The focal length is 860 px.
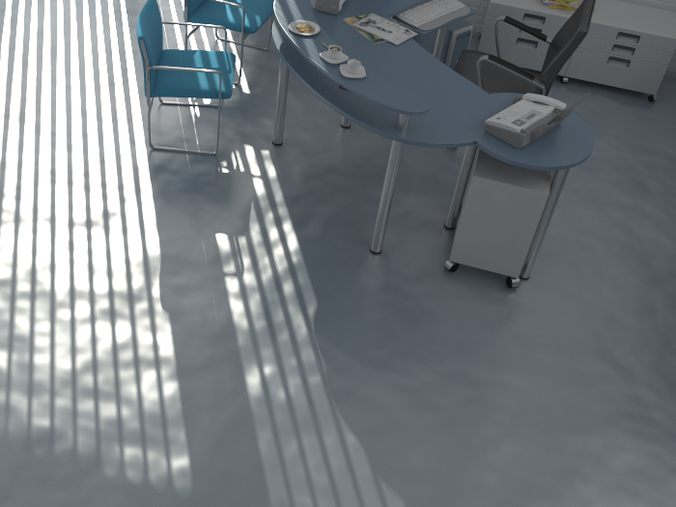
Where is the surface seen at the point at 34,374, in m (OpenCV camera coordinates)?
(-1.29, 0.51, 3.58)

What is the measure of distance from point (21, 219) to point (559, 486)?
2.85m

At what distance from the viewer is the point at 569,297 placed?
4383 millimetres

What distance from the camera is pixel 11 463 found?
10.7 feet

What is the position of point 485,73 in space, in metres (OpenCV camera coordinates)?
(0.86, -1.06, 5.09)

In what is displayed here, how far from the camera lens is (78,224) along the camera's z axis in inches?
170

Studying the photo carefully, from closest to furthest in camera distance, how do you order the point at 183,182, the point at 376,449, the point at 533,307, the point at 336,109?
the point at 376,449
the point at 336,109
the point at 533,307
the point at 183,182

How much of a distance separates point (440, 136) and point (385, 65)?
65cm

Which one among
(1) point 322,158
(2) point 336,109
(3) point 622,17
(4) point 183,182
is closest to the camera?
(2) point 336,109

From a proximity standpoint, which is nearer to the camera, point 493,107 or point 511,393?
point 511,393

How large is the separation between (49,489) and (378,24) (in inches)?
116

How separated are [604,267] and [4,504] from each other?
3143 mm

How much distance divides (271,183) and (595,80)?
2.57 m

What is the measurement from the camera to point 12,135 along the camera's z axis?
190 inches

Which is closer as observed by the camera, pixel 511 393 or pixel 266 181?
pixel 511 393

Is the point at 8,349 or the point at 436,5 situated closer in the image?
the point at 8,349

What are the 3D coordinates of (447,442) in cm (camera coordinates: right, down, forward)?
(45, 79, 361)

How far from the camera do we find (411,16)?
495cm

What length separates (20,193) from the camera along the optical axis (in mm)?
4448

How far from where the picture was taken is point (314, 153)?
5057mm

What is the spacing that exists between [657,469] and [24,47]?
4.50m

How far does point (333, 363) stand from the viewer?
12.6ft

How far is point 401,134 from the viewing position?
3923mm
